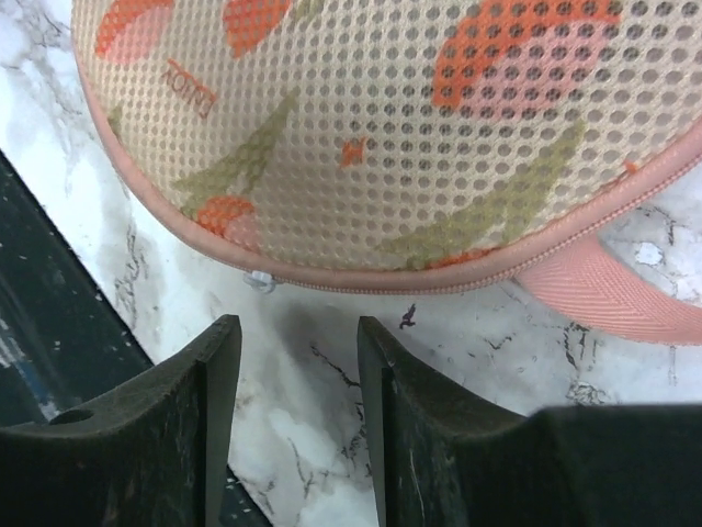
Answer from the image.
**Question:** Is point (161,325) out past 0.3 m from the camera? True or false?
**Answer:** False

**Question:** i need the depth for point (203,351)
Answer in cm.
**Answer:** 10.7 cm

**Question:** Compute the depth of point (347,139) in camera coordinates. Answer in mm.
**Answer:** 97 mm

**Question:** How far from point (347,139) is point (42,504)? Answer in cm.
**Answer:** 7.8 cm

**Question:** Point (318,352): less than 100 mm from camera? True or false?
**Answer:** False

